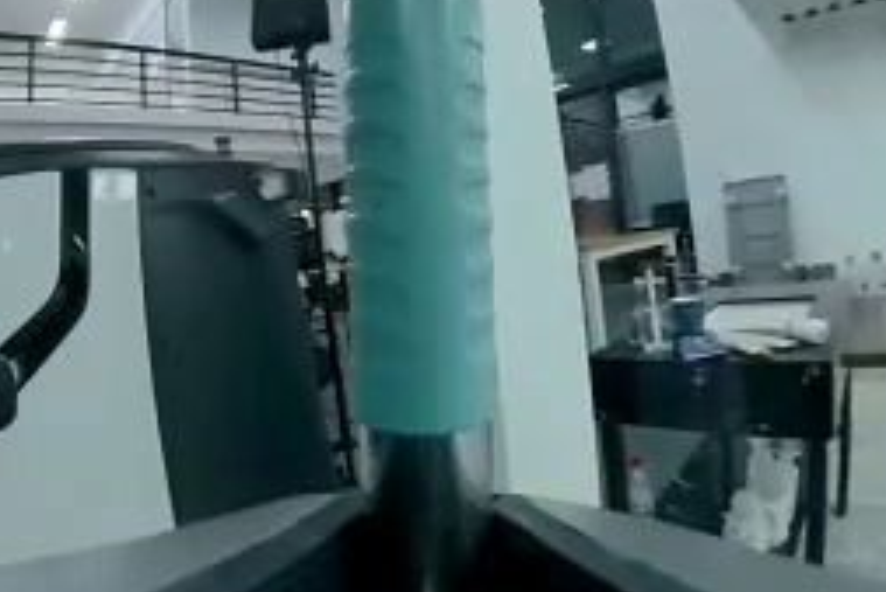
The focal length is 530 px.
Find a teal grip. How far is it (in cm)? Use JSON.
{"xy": [411, 5], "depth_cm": 8.6}
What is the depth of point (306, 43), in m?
1.330
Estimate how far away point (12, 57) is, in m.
4.609
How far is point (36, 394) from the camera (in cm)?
58.7
